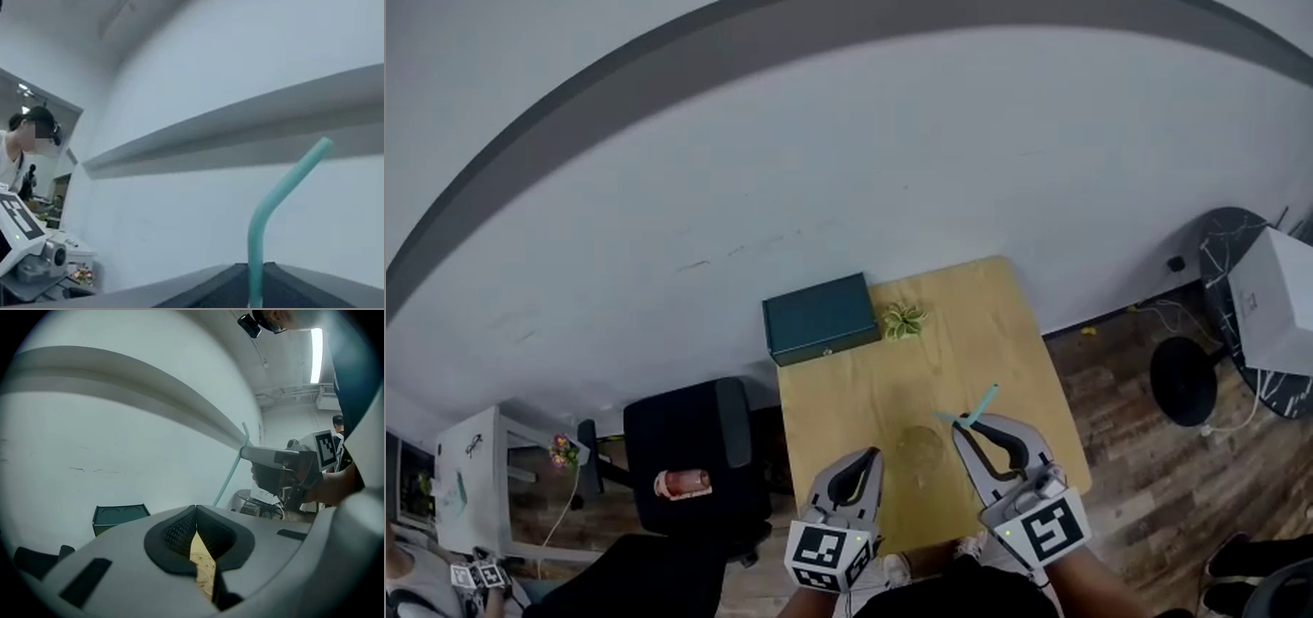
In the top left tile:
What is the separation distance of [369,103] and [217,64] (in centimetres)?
57.8

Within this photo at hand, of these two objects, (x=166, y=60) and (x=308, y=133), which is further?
(x=166, y=60)

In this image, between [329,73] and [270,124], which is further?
[270,124]

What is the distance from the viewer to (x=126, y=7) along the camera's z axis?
208.8 centimetres

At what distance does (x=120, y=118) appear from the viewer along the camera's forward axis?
5.367ft

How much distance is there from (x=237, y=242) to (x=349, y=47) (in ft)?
2.12

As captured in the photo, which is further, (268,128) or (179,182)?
(179,182)

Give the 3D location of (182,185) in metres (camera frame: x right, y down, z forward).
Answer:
(-0.045, 0.140, 0.948)

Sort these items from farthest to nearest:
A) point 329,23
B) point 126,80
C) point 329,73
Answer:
point 126,80 → point 329,23 → point 329,73

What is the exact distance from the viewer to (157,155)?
4.085 ft

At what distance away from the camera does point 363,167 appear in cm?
37.9

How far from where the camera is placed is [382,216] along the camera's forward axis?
310mm

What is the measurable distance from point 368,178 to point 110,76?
2952 mm

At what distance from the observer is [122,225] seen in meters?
1.34

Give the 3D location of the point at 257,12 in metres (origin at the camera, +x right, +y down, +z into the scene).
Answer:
(0.232, -0.595, 0.732)

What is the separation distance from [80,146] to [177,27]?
68.19 inches

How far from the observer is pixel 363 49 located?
1.067 ft

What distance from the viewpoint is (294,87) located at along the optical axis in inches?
17.90

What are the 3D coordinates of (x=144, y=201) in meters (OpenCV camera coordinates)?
(-0.274, 0.264, 1.194)

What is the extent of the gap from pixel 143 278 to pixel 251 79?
1.04 meters

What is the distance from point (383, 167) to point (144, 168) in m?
1.24

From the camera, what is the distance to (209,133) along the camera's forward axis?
86.4 cm

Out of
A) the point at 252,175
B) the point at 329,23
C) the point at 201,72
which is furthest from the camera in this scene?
the point at 201,72
